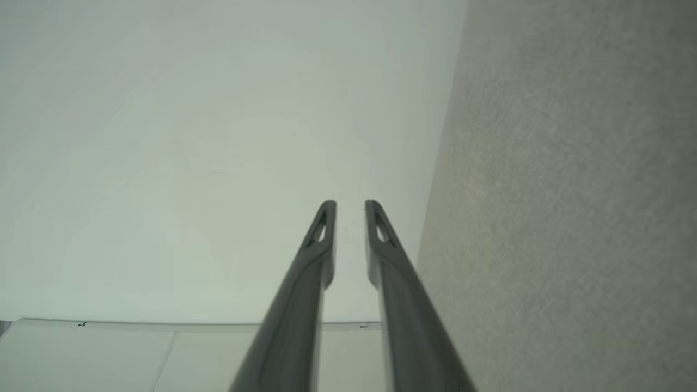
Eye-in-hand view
For my depth test, please say which of the spot at pixel (x=292, y=76) and the spot at pixel (x=527, y=105) is the farther object. Answer: spot at pixel (x=292, y=76)
When you look at this picture and think about how far things are from the camera, which would you say is nearer, the spot at pixel (x=553, y=126) or the spot at pixel (x=175, y=62)? Answer: spot at pixel (x=553, y=126)
What depth does the camera see the spot at pixel (x=372, y=87) at in inches? Just the number. Answer: 21.7
Say the depth of the spot at pixel (x=523, y=35). In inches, please. Just the number. Answer: 6.9
depth of the spot at pixel (x=533, y=264)
In inches, please. Just the number. Answer: 6.8
How far does the spot at pixel (x=292, y=76) sit from the spot at pixel (x=553, y=126) in inches? Just the number. Answer: 19.1
What's the length of the vector from the spot at pixel (x=372, y=87) to the spot at pixel (x=533, y=264) in inches? Just the number. Answer: 18.5
